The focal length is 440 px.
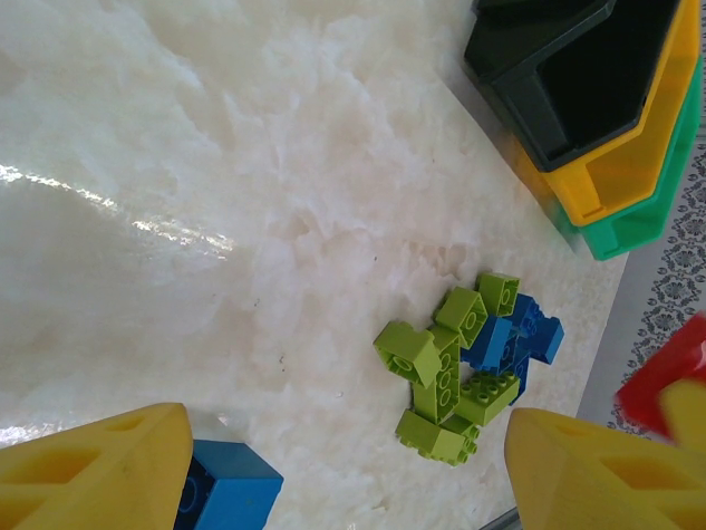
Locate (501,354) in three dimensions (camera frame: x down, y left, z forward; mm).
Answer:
(71, -118, 349)

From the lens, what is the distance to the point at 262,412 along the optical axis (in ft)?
0.716

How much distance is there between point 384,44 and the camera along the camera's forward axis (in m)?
0.220

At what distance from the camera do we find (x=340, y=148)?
0.708ft

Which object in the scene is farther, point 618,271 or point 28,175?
point 618,271

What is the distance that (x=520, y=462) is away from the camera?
8.8 cm

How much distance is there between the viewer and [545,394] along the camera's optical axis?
58.7 cm

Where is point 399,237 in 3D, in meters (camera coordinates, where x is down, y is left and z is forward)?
(-0.017, -0.028, 0.268)

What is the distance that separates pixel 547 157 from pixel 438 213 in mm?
96

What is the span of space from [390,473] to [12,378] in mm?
266

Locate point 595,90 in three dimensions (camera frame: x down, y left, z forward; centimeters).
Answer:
(-12.6, -17.5, 31.8)

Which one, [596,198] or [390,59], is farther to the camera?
[596,198]

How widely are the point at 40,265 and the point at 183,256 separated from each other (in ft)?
0.155

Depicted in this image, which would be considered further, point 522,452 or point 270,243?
point 270,243

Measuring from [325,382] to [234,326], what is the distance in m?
0.076

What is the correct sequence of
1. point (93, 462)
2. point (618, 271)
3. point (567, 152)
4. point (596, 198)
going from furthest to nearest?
point (618, 271) → point (596, 198) → point (567, 152) → point (93, 462)

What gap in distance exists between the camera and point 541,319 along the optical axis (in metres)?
0.441

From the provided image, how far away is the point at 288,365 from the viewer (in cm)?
22.4

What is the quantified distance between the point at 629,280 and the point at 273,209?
33.38 inches

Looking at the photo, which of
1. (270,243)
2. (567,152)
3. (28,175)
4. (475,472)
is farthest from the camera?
(475,472)

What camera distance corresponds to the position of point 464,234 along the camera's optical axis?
32.5cm

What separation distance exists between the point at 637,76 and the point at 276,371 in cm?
30.9

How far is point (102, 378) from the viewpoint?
156 millimetres
